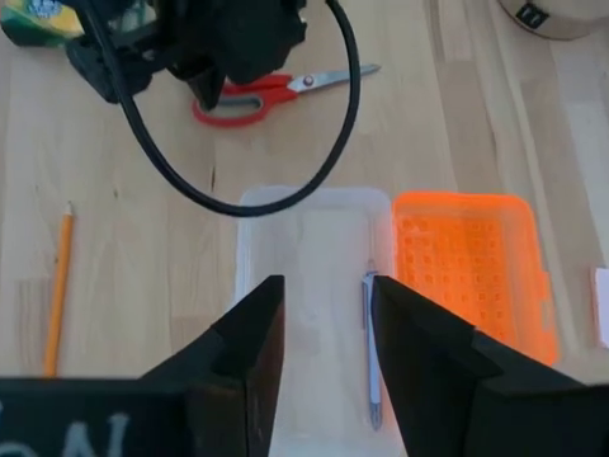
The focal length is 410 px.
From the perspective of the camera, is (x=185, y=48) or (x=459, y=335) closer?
(x=459, y=335)

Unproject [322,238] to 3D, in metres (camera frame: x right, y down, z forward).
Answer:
(0.016, 0.009, 0.383)

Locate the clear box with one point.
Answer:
(301, 273)

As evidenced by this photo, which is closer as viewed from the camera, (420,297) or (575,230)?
(420,297)

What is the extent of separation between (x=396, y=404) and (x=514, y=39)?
0.504 m

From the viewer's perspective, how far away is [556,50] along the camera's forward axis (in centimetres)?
47.5

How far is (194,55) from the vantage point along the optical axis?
28.0 cm

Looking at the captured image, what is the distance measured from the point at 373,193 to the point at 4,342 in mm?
347

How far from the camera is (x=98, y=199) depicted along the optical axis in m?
0.365

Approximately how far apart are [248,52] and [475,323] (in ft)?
0.997

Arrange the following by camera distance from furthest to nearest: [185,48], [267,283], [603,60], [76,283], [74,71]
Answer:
[603,60] > [74,71] > [76,283] > [185,48] > [267,283]

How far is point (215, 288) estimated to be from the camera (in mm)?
362

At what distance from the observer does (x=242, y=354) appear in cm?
6.5

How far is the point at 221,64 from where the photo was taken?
268mm

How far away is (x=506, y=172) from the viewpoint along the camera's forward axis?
43.0 cm

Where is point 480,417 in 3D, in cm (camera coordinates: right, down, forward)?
(2.4, 2.6, 5.8)

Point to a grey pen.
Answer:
(371, 343)

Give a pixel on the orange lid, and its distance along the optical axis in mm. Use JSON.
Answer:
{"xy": [468, 273], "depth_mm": 396}

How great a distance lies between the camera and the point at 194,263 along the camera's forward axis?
0.365 meters

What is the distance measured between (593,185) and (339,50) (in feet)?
0.987
